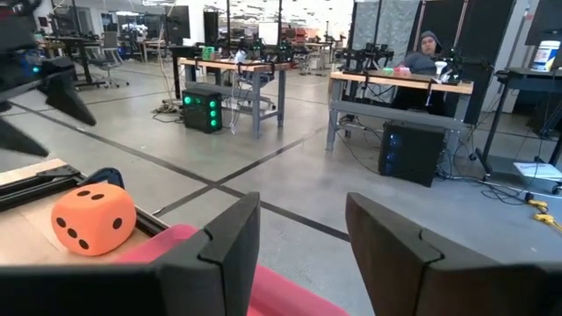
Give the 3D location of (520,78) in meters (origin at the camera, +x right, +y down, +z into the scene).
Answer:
(2.076, -0.681, 2.425)

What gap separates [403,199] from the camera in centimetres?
231.3

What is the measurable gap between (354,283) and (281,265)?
0.40 m

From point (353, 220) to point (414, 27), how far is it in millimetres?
4085

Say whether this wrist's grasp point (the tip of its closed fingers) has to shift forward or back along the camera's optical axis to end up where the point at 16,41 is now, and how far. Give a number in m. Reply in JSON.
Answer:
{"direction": "forward", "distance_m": 0.223}

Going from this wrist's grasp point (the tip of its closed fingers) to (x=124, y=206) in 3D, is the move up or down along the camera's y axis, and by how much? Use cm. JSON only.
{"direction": "down", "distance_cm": 5.5}

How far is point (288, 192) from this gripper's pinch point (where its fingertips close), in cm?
224.3

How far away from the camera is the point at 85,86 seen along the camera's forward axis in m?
5.30

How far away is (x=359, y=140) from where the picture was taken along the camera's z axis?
353.6 cm

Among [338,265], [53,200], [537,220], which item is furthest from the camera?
[537,220]

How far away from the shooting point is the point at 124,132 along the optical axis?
343.0 centimetres

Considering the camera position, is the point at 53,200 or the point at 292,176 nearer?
the point at 53,200

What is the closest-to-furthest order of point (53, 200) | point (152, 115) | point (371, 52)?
point (53, 200) < point (371, 52) < point (152, 115)

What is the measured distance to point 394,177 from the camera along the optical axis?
267.0 centimetres

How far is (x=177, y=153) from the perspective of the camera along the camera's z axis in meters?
2.94

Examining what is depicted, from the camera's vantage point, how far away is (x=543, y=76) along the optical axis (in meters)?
2.33

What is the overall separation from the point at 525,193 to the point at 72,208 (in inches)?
125.06

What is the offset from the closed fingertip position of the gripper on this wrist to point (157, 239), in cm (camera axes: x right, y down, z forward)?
(-16.2, 8.3, 24.5)

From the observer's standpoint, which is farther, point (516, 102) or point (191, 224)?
point (516, 102)

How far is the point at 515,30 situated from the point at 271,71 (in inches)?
103.50

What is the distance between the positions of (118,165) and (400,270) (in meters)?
2.98

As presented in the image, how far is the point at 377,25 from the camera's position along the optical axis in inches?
139.98

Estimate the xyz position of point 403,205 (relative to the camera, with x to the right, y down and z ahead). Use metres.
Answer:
(0.977, 0.378, 2.229)

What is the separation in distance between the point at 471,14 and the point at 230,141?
3.04m

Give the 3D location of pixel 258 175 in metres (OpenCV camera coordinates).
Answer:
(-0.184, 0.165, 2.569)

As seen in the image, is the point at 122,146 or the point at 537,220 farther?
the point at 122,146

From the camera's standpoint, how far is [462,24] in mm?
3178
